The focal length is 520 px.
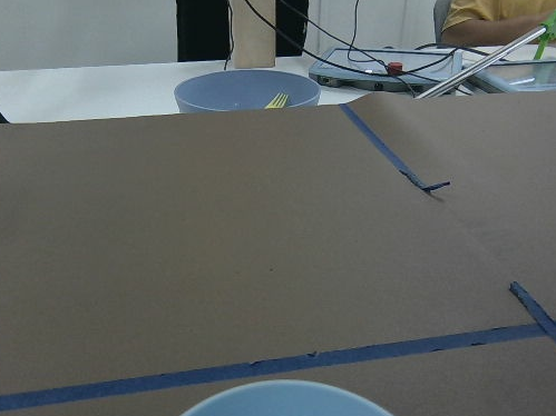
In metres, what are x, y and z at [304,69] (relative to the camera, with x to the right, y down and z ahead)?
(0.058, -0.304, 1.152)

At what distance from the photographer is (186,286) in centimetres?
32.0

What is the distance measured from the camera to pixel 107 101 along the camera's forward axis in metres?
0.976

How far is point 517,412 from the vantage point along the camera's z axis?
23.8cm

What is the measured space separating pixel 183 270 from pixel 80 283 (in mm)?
64

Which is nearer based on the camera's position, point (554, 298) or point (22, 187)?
point (554, 298)

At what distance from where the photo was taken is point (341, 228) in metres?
0.380

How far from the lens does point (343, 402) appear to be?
0.186m

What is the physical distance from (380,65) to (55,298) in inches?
35.58

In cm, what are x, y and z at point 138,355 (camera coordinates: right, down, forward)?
(-7.3, 7.8, 26.8)

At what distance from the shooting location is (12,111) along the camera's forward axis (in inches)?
36.49

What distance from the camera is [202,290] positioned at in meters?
0.316

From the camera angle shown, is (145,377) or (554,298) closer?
(145,377)

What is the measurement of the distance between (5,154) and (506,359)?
0.466 m

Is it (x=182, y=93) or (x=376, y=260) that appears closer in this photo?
(x=376, y=260)

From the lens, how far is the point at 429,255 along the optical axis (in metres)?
0.351

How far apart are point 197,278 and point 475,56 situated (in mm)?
1099

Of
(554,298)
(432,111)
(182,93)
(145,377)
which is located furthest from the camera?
(182,93)

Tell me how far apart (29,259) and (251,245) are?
0.149 meters

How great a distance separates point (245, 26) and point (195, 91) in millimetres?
450

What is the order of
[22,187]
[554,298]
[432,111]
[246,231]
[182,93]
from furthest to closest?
[182,93] > [432,111] > [22,187] > [246,231] > [554,298]

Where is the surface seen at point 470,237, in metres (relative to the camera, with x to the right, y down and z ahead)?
(0.136, 0.021, 0.369)

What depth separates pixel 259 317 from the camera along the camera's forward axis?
0.295 meters
